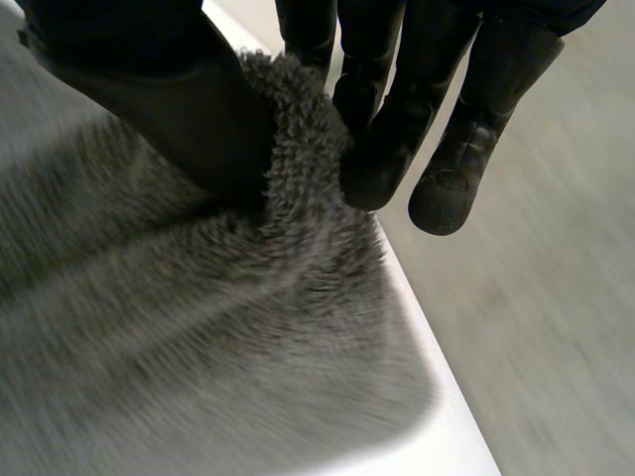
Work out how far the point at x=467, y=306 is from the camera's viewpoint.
23.3 in
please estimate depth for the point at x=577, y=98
21.7 in
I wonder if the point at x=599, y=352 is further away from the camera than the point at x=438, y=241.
no
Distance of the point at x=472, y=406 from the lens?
21.8 in
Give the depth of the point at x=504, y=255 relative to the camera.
22.6 in
